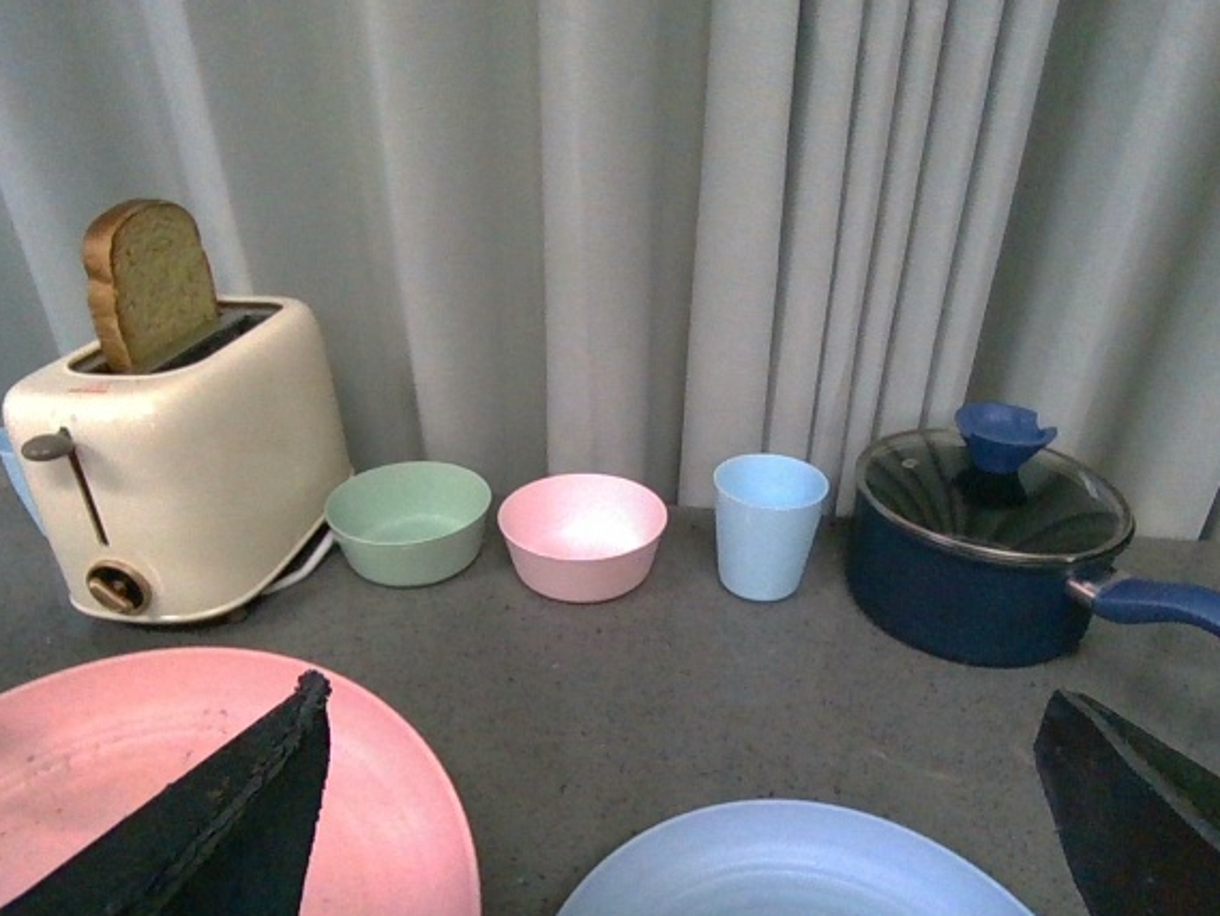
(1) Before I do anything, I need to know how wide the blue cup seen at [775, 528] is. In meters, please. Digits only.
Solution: 0.063
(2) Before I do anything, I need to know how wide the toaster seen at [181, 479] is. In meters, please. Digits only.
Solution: 0.209
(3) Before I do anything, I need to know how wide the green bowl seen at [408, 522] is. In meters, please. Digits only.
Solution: 0.108
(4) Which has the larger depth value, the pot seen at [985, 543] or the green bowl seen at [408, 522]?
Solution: green bowl
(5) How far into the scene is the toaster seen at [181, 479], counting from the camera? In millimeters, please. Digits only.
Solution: 487
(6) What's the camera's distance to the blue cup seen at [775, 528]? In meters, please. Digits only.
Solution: 0.538
